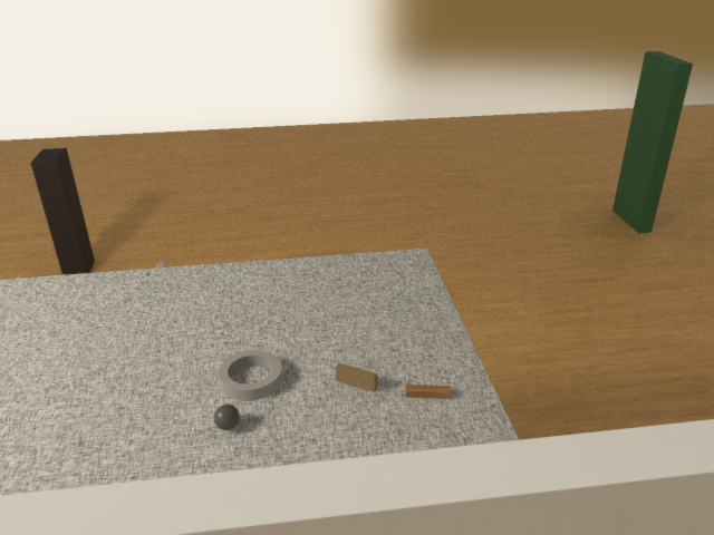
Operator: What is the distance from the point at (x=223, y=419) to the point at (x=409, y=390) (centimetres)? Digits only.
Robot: 30
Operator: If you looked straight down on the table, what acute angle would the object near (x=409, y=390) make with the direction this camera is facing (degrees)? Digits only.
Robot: 85
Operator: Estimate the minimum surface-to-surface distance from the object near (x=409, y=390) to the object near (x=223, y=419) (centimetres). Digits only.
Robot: 27
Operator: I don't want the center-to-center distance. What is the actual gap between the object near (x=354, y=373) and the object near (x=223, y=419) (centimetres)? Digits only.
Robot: 18
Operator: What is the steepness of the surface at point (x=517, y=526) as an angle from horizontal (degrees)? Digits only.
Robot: 90
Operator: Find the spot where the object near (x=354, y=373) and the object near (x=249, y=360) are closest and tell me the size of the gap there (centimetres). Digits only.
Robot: 9
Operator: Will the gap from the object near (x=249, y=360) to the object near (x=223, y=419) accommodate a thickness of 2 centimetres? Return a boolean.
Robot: true
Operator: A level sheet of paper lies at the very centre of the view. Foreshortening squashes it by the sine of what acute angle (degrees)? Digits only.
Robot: 30
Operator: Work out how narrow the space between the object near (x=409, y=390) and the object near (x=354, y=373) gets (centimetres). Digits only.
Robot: 5
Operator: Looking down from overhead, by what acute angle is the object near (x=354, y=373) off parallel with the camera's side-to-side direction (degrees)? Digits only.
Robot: 25
